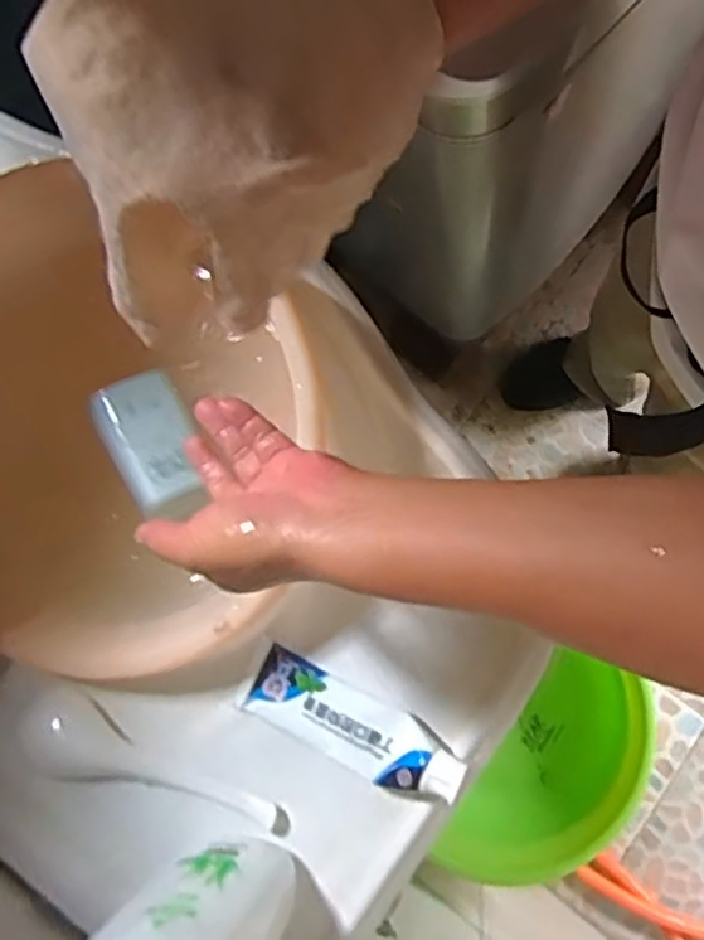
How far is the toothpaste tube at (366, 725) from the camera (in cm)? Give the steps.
Opposite edges: (255, 677), (459, 787)
True size ≈ 16.6 cm
Size in pixels = √((459 − 255)² + (787 − 677)²) = 232 px
Focal length ≈ 780 px
Distance from the camera = focal length × true size ÷ size in pixels = 780 × 16.6 ÷ 232 = 55.8 cm
